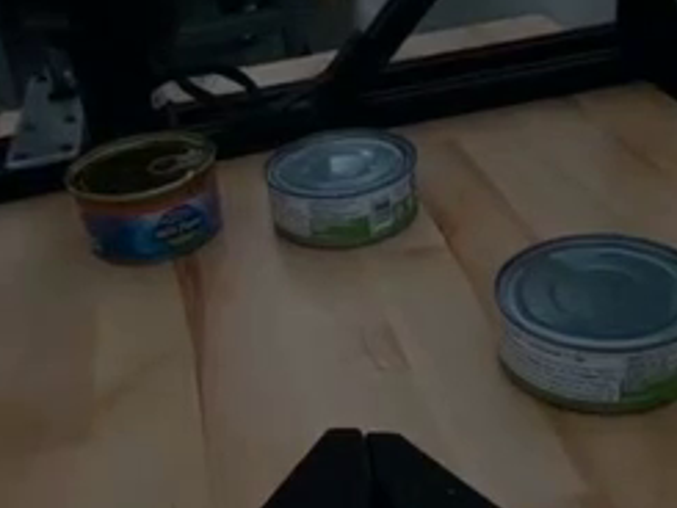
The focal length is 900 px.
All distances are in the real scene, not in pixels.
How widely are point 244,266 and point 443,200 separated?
4.88 inches

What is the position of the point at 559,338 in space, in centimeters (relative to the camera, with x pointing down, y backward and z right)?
(3.3, -34.5, 8.4)

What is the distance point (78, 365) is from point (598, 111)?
0.38m

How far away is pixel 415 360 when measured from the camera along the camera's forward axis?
1.287 ft

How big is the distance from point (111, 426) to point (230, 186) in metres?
0.23

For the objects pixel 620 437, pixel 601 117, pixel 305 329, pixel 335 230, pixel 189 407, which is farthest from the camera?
pixel 601 117

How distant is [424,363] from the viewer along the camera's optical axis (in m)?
0.39

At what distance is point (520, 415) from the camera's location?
35.3 centimetres

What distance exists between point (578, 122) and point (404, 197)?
0.17m

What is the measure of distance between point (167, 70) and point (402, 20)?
0.16 meters

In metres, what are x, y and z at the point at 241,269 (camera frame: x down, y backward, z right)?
(0.009, -0.478, -0.052)

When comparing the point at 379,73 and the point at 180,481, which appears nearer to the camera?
the point at 180,481

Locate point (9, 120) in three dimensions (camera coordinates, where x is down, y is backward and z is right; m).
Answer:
(-0.106, -0.710, -0.263)

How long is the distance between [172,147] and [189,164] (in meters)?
0.02

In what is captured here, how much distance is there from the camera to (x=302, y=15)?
333.2cm

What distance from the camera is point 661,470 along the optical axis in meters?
0.32

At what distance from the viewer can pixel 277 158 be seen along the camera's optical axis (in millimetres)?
516

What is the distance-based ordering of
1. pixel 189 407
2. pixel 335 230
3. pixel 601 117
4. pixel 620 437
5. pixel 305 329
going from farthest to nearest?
pixel 601 117 → pixel 335 230 → pixel 305 329 → pixel 189 407 → pixel 620 437

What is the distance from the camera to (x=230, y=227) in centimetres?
52.2

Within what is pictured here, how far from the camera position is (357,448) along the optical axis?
99mm

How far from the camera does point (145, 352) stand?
0.42 metres

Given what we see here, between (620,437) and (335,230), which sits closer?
(620,437)

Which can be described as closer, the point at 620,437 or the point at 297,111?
the point at 620,437
